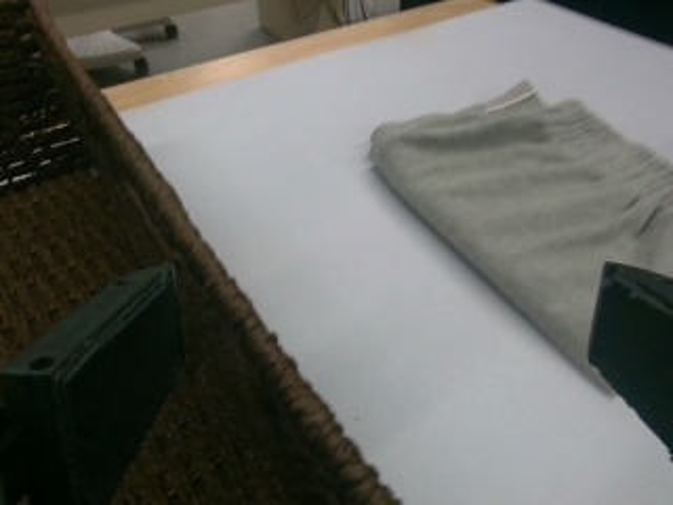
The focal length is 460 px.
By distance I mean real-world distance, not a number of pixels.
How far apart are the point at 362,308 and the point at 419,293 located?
36mm

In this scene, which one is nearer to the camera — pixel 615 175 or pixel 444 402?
pixel 444 402

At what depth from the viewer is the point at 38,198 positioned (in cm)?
32.1

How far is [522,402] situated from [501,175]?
16.7 centimetres

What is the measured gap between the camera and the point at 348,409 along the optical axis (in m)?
0.221

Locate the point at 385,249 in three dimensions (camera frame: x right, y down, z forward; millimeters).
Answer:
(32, -2, 295)

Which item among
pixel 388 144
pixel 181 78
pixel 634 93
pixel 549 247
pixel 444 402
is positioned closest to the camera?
pixel 444 402

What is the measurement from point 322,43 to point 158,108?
9.75 inches

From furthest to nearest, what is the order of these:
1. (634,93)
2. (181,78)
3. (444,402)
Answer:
(181,78)
(634,93)
(444,402)

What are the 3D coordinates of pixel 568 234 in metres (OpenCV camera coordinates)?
(0.156, -0.012, 0.301)

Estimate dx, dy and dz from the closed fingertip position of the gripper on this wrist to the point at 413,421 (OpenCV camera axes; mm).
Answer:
(24, 74, 104)

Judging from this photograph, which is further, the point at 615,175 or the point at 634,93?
the point at 634,93

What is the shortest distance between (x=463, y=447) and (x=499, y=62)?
0.427 meters

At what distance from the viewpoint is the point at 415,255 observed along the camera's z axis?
29.1 centimetres

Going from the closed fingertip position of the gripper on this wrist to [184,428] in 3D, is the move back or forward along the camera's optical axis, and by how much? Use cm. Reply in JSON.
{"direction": "forward", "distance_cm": 10.1}

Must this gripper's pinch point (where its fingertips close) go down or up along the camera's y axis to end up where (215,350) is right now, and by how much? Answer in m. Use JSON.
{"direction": "down", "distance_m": 0.028}

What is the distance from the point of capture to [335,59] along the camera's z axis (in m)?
0.491

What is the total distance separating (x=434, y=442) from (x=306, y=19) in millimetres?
1889

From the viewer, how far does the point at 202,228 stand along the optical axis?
30.8cm

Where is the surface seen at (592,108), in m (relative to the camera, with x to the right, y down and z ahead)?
(0.241, -0.136, 0.423)

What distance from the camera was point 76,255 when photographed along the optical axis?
0.286 metres

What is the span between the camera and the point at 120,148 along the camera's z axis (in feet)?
0.540

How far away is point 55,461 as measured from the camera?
0.197 feet

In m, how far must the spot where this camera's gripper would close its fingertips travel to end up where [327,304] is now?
0.155

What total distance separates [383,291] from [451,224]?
0.067m

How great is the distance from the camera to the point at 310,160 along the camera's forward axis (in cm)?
36.2

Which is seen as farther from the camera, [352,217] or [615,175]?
[615,175]
